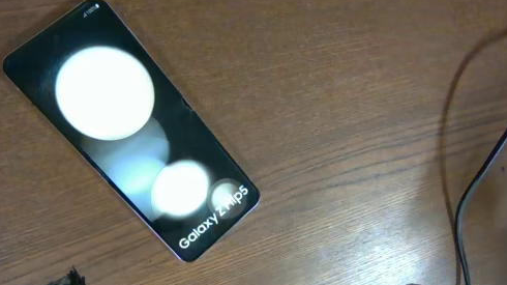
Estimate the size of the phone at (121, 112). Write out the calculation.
Actual span ≈ 16.7 cm
Opposite edges: (46, 28), (227, 230)
Span in the image = √((227 - 46)² + (230 - 28)²) = 271 px
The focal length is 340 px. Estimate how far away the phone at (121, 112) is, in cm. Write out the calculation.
Depth = focal length × actual span / span in the image = 340 × 16.7 / 271 = 21.0 cm
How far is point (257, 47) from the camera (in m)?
0.236
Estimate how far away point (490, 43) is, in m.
0.298
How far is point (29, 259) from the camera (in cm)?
20.6
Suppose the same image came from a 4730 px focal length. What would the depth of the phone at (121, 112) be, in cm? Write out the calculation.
Depth = focal length × actual span / span in the image = 4730 × 16.7 / 271 = 291.5 cm
